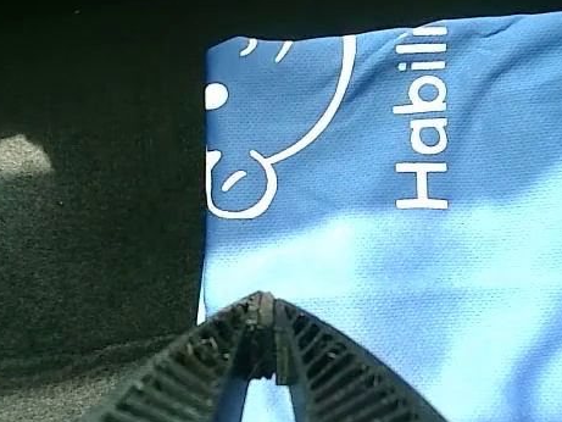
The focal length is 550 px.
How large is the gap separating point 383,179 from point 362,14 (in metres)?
0.126

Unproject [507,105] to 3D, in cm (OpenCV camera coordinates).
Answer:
(9.2, -4.3, 22.4)

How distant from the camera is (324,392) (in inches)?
3.85

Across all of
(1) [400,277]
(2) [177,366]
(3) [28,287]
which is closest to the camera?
(2) [177,366]

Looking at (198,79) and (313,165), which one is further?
(198,79)

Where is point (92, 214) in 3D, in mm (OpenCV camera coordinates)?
(-94, 2, 278)

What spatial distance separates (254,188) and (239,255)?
1.07 inches

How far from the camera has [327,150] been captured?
0.221m

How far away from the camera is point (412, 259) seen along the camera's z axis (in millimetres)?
208

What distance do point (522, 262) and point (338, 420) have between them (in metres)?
0.143

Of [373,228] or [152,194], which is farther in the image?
[152,194]

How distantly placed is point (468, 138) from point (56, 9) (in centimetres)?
22.7

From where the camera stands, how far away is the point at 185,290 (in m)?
0.269

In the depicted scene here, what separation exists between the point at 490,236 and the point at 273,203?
84mm

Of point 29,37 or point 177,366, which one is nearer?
point 177,366

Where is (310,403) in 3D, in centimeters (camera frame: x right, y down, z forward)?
(0.5, 3.3, 9.6)

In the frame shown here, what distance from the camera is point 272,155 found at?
22.0 centimetres

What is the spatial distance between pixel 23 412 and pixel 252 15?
22.8 cm

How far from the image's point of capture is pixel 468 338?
0.201 meters

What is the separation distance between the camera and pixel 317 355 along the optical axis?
4.28 inches

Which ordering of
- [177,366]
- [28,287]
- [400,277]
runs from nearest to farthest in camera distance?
[177,366]
[400,277]
[28,287]

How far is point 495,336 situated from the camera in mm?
201

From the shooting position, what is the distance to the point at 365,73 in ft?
0.745
